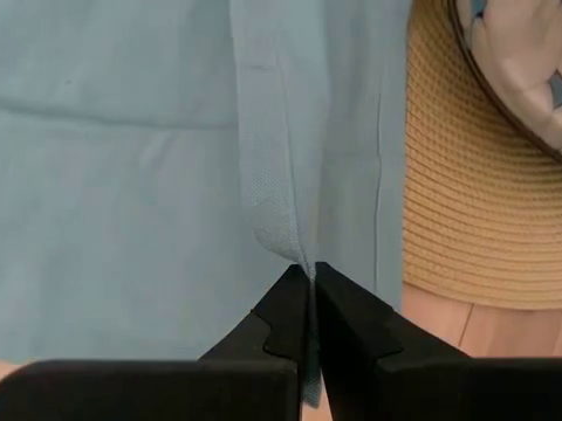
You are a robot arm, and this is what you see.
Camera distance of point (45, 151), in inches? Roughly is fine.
7 inches

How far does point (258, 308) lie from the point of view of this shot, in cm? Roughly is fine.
7 centimetres

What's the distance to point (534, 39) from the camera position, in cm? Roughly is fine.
21 centimetres

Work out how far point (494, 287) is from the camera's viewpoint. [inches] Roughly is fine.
8 inches

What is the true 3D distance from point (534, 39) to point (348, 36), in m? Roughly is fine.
0.10 metres

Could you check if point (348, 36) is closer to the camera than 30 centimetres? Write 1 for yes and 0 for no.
1

